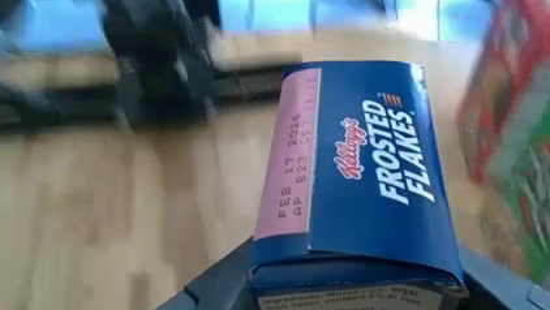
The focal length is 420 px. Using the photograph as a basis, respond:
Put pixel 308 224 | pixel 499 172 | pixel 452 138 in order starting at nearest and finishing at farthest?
pixel 308 224 → pixel 499 172 → pixel 452 138

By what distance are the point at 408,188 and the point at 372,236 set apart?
0.045ft

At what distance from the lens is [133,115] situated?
547 millimetres

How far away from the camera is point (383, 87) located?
3.96 inches

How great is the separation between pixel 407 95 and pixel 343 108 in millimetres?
16

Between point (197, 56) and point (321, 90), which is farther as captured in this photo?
point (197, 56)

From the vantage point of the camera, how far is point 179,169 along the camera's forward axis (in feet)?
1.657

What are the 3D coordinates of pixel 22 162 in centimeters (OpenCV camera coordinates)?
(-29.5, 0.9, 52.1)

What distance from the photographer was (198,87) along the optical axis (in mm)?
561

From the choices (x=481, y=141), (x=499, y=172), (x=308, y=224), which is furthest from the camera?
(x=481, y=141)

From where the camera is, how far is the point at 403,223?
7.6 centimetres

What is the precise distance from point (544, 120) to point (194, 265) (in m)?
0.330

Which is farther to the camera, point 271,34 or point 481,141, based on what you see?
point 271,34

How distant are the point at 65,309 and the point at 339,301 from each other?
1.294 feet

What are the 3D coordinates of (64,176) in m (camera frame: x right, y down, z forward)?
(-0.240, 0.025, 0.504)

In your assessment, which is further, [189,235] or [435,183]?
[189,235]

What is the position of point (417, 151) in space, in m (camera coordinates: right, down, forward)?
(0.030, -0.001, 0.088)

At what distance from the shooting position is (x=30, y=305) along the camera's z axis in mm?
398

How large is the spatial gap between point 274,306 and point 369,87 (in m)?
0.055

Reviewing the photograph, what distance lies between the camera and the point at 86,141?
54.1 centimetres

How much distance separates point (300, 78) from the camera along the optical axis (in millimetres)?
107

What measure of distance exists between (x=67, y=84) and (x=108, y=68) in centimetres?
6.0

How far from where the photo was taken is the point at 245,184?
488mm
